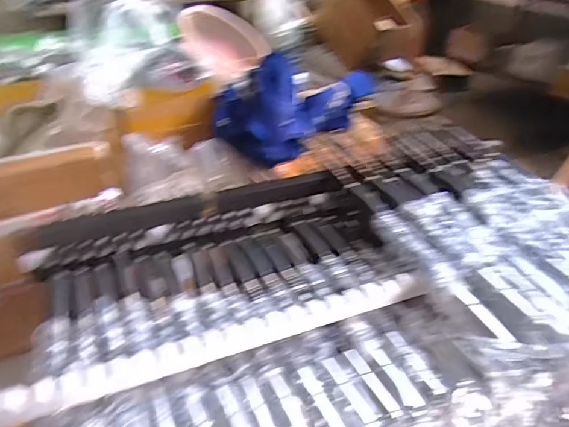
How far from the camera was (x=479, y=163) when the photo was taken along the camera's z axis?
0.899m

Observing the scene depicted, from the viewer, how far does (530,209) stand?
2.500ft

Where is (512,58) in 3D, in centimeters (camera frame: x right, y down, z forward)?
(120.4, -81.8, 248.4)

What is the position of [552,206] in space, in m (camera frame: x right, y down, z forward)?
(0.434, -0.011, 0.759)

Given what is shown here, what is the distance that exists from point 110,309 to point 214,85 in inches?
53.16

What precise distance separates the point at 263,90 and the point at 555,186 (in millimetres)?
1022

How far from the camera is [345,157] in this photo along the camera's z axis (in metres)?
0.948

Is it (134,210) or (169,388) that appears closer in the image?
(169,388)

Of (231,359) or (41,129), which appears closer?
(231,359)

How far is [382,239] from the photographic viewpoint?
0.733 m

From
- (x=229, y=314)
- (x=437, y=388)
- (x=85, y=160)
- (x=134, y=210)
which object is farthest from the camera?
(x=85, y=160)

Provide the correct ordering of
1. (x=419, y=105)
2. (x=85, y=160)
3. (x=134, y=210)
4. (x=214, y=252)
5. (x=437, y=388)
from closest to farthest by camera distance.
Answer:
(x=437, y=388) → (x=214, y=252) → (x=134, y=210) → (x=85, y=160) → (x=419, y=105)

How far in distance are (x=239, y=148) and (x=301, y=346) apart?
3.814ft

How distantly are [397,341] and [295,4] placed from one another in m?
2.417

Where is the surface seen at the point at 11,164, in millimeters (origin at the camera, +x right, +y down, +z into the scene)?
(-857, -152, 1471)

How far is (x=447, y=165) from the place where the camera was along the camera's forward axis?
2.967ft

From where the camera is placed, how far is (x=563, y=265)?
66.6cm

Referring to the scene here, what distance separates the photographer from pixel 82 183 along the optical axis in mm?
1546

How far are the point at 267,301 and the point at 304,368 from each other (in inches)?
4.89

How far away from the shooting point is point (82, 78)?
63.28 inches

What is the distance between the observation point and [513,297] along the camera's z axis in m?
0.611

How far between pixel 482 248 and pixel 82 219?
0.662 meters

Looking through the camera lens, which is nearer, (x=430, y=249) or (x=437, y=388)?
(x=437, y=388)
